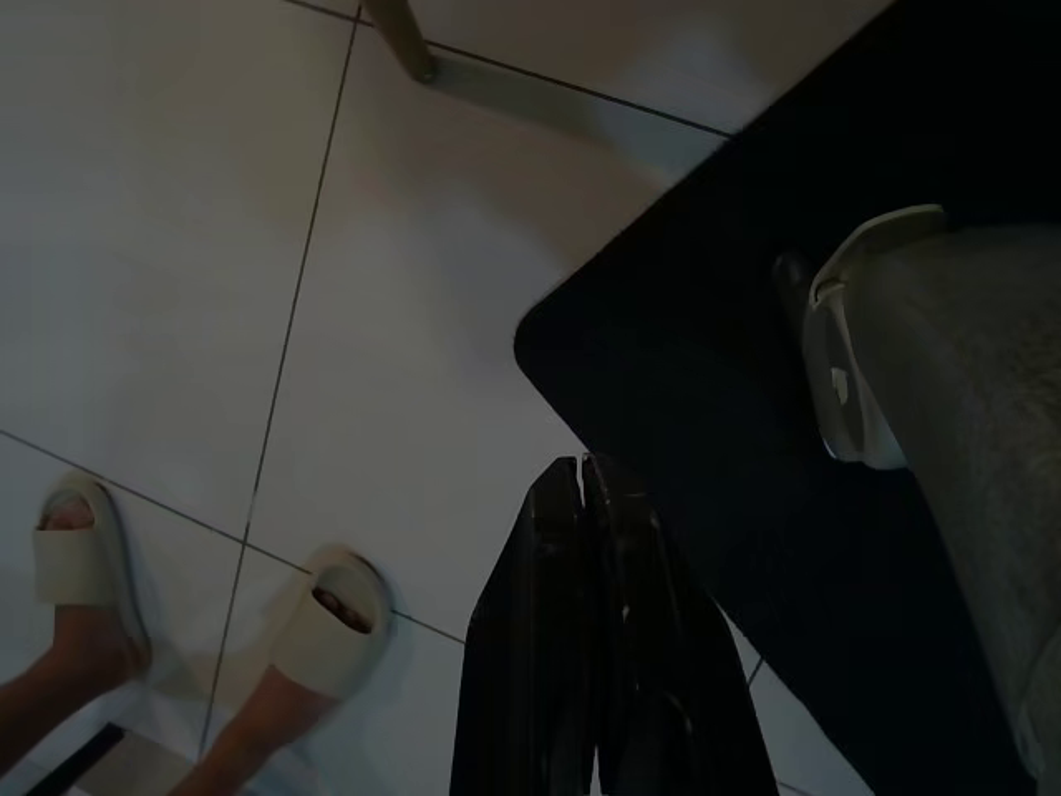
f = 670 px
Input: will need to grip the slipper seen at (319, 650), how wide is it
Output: 3.9 inches
